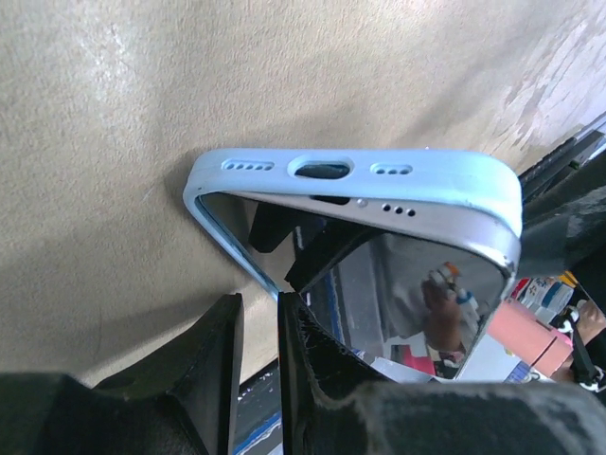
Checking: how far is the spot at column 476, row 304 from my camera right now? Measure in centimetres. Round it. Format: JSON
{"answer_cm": 11}

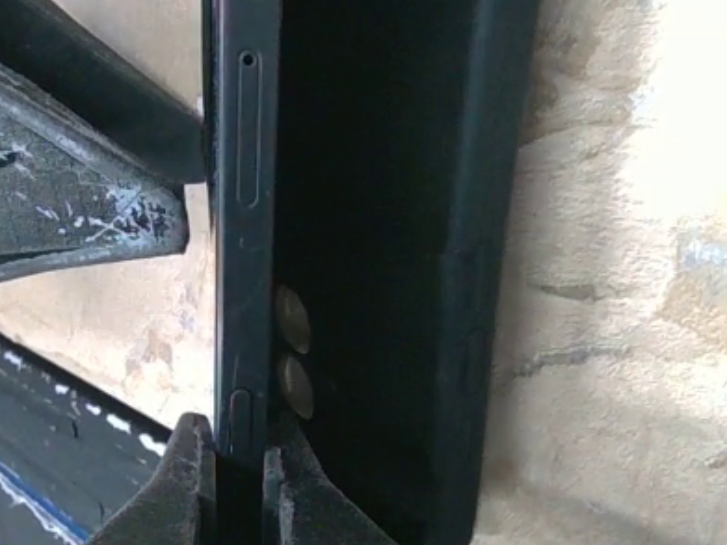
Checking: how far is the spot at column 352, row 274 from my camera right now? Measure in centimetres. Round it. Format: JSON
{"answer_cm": 16}

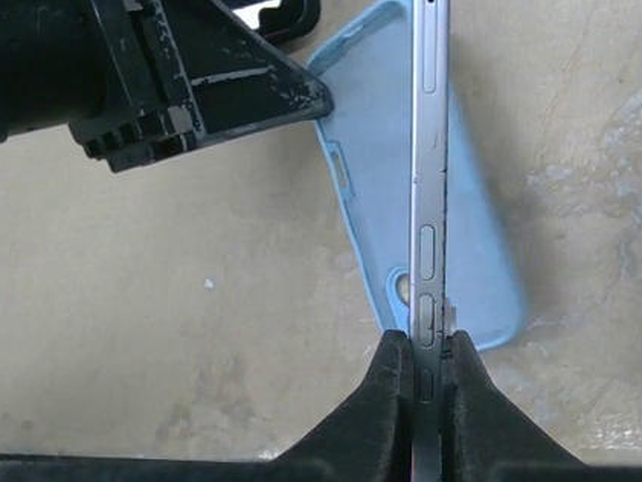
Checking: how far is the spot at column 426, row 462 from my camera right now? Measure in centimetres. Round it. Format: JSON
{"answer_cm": 11}

